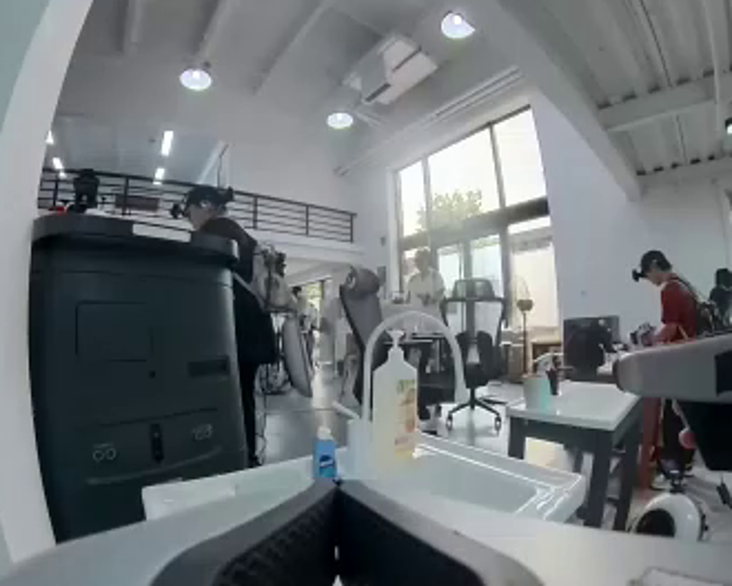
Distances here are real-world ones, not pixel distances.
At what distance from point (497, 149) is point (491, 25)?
4.319 metres

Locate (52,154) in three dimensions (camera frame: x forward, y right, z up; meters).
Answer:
(4.037, -5.164, 2.487)

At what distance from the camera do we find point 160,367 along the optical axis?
0.639 m

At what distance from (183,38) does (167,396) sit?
247.75 inches

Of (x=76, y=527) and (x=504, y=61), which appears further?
(x=504, y=61)

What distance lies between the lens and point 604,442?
921 mm

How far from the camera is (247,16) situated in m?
4.097

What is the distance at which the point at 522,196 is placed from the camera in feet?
16.984

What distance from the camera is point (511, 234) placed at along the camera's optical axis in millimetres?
5342

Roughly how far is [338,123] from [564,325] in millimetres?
5282

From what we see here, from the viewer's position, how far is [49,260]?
0.486m

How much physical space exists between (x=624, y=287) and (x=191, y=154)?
7166mm

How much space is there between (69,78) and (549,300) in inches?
325.90

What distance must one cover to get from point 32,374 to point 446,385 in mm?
1729

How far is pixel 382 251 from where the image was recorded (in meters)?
6.896

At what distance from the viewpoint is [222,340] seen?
2.608ft

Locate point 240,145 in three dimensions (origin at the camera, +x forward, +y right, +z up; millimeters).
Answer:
(5894, -2336, 2874)

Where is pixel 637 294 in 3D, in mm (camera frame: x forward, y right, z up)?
(3633, 3386, 41)

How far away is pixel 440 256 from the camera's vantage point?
6.305 meters

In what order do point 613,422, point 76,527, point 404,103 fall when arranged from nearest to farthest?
point 76,527
point 613,422
point 404,103

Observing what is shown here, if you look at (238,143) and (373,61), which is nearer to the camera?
(373,61)

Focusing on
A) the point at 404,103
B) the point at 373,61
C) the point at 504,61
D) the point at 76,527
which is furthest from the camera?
the point at 404,103

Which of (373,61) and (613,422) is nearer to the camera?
(613,422)
